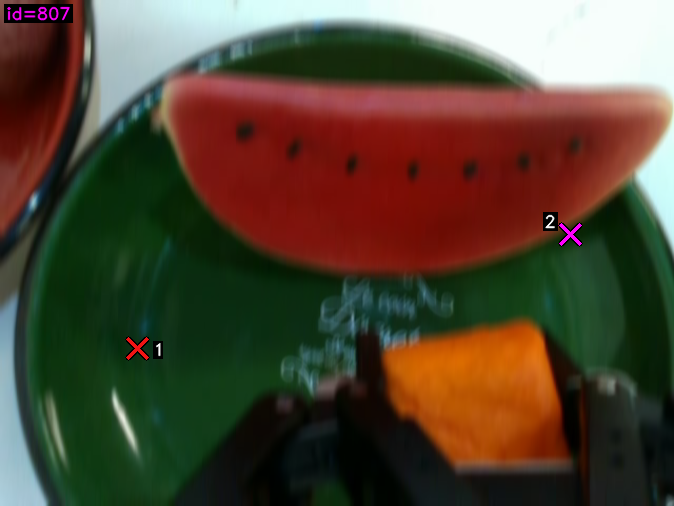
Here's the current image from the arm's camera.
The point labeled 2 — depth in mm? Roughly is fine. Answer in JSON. {"value_mm": 248}
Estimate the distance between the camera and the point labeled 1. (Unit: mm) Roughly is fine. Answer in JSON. {"value_mm": 229}
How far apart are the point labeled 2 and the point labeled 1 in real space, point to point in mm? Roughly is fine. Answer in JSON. {"value_mm": 168}
